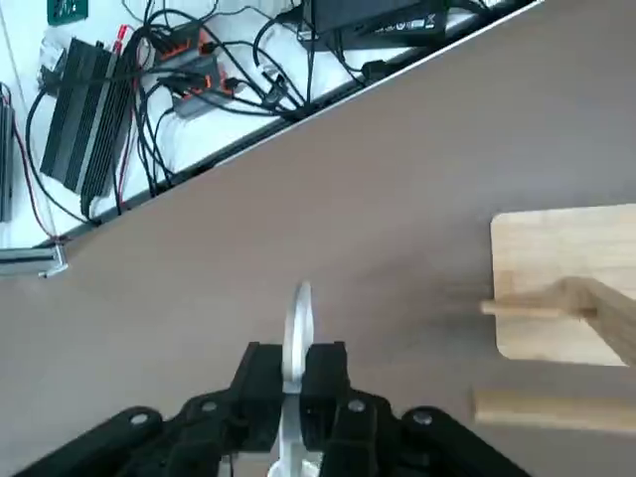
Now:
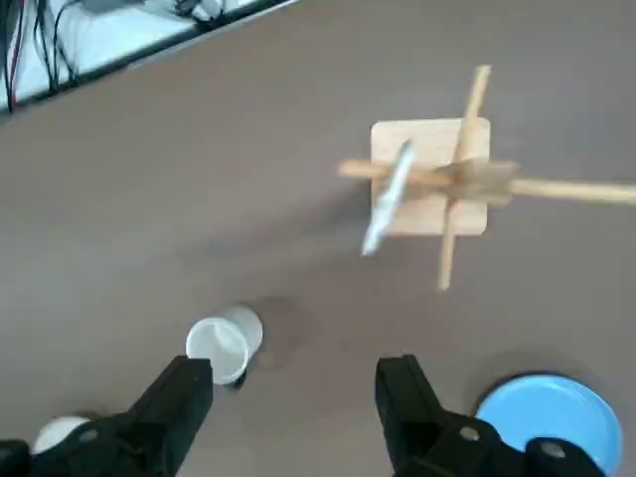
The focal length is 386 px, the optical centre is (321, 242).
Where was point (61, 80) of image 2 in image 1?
[158, 183]
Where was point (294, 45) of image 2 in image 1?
[388, 128]
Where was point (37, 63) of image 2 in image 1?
[140, 169]
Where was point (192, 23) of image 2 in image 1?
[278, 116]
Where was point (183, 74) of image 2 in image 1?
[268, 169]
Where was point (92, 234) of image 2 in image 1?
[181, 335]
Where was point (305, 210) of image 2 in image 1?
[408, 320]
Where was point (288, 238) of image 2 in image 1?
[388, 353]
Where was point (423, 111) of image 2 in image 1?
[563, 196]
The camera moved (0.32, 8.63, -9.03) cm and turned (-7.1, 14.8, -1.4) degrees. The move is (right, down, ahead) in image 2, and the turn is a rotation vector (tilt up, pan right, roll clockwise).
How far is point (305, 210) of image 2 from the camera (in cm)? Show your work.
Same point in image 1: (408, 320)
Lens distortion: small
With the camera's turn undone = (408, 320) rotated by (7.1, -14.8, 1.4) degrees = (305, 271)
Parallax in y = 271 - 210 = 61 px
Pixels from centre = 271 - 242 = 29 px
Depth = (focal length · move down - pixels from centre · move ahead) / parallax = (386 · 8.63 - 29 · (-9.03)) / 61 = (3331.18 - (-261.87)) / 61 = 3593.05 / 61 = 58.9 cm
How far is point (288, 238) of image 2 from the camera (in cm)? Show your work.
Same point in image 1: (388, 353)
Lens distortion: small
With the camera's turn undone = (388, 353) rotated by (7.1, -14.8, 1.4) degrees = (285, 302)
Parallax in y = 302 - 238 = 64 px
Pixels from centre = 302 - 242 = 60 px
Depth = (focal length · move down - pixels from centre · move ahead) / parallax = (386 · 8.63 - 60 · (-9.03)) / 64 = (3331.18 - (-541.8)) / 64 = 3872.98 / 64 = 60.5 cm
